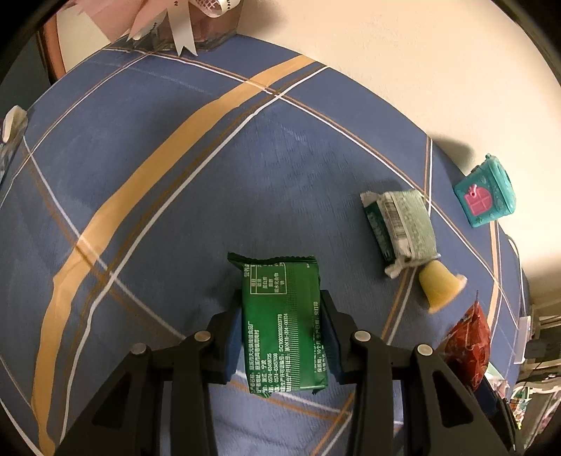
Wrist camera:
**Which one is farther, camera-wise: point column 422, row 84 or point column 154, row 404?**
point column 422, row 84

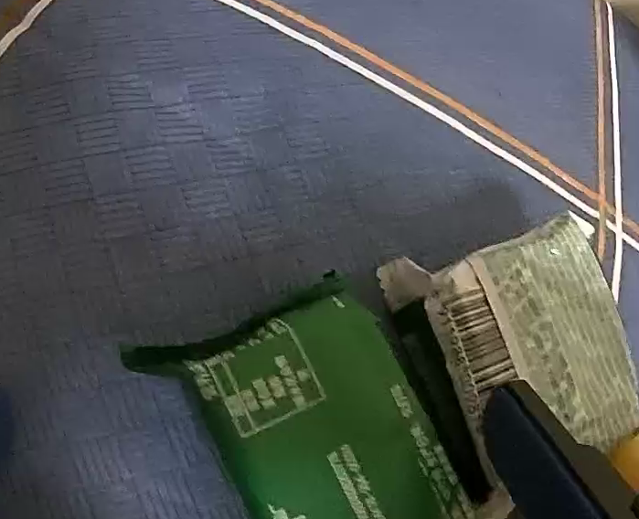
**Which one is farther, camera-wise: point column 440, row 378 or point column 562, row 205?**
point column 562, row 205

